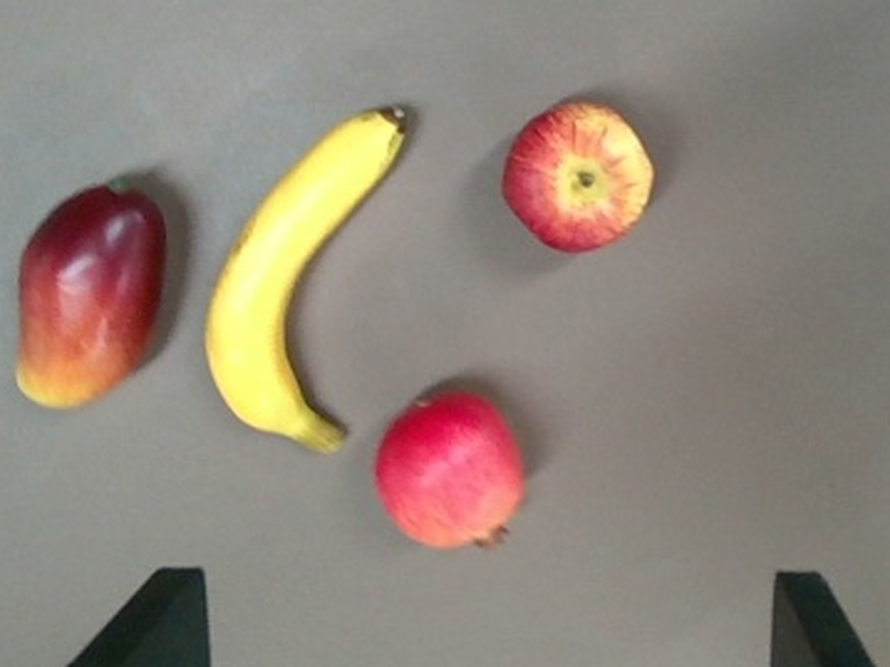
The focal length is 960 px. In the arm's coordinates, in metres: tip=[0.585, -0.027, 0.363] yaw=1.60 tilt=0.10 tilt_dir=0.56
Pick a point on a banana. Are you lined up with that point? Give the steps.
Banana: at (283, 273)
Spot straight below the gripper: (498, 256)
Offset right in the image ≈ -0.110 m
Offset up in the image ≈ 0.000 m
Image right, in the arm's axes = (cos(yaw), sin(yaw)) = (cos(1.60), sin(1.60)) = (-0.029, 1.000)
Image up, in the arm's axes = (-sin(yaw), cos(yaw)) = (-1.000, -0.029)
Move = offset right × image right + offset up × image up = -0.110 × (-0.029, 1.000) + 0.000 × (-1.000, -0.029) = (0.003, -0.110) m
New position = tip + move = (0.585, -0.027) + (0.003, -0.110) = (0.588, -0.137) m
Length of the move = √(0.003² + (-0.110)²) = 0.110 m
Lined up (within 0.02 m)? 0.110 ≥ 0.02, so no
